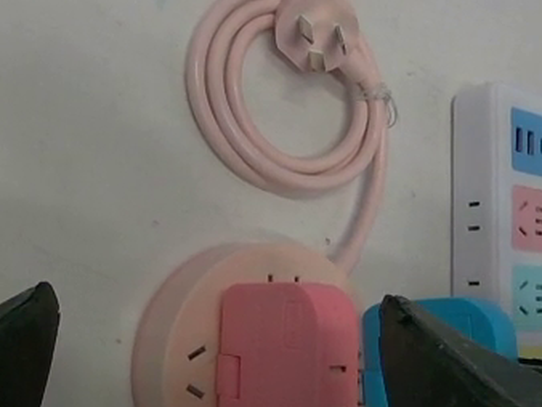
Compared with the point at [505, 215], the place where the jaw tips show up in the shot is lower.
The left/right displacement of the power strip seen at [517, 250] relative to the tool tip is 15 cm right.
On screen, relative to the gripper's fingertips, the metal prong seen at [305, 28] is higher.
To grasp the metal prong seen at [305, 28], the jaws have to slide right.
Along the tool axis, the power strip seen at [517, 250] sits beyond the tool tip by 12 cm.
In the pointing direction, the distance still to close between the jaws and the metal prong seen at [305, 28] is 16 cm.
